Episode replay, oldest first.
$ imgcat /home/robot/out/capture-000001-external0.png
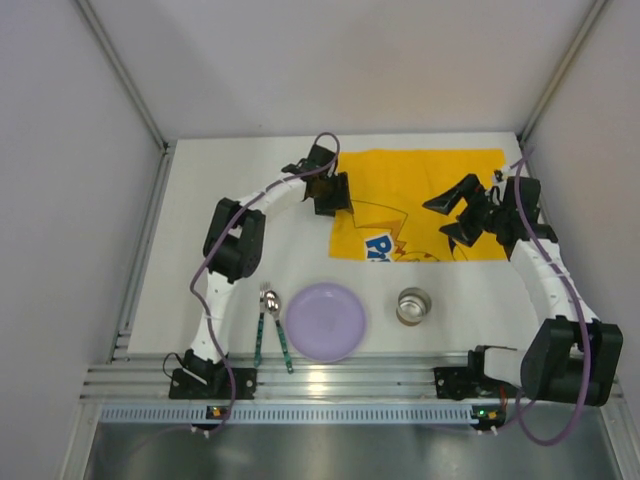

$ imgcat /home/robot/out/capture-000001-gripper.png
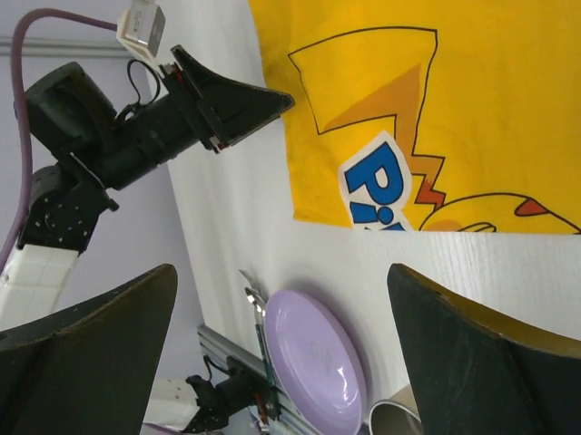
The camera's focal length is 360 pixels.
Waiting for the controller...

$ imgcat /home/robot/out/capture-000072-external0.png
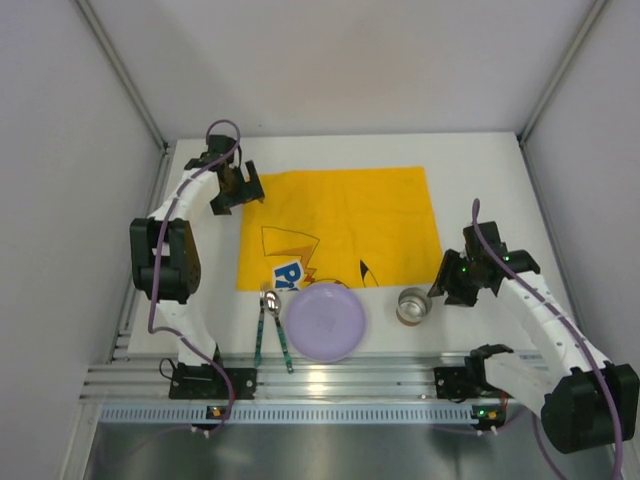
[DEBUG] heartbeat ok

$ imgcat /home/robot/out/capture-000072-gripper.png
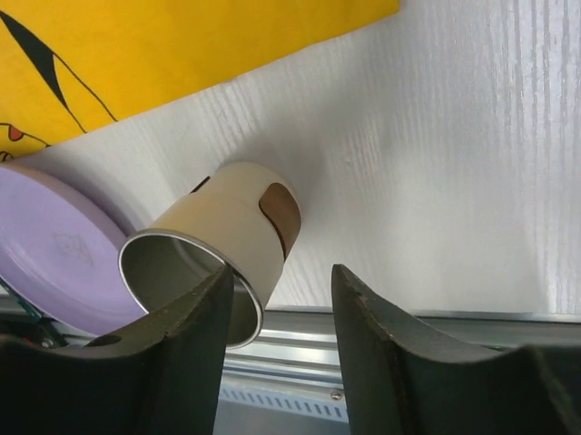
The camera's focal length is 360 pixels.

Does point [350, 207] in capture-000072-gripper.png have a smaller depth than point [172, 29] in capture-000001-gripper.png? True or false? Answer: true
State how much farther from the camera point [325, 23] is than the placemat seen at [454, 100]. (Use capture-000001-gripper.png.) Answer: 83 mm
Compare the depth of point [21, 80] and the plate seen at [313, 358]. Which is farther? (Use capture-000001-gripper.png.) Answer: the plate seen at [313, 358]
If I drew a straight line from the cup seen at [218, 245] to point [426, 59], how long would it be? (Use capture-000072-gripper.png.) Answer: 120 mm
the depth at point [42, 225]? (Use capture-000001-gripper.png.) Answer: 330 mm
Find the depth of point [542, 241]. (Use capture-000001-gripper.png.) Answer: 223 mm
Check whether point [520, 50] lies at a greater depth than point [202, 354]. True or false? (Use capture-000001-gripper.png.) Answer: false
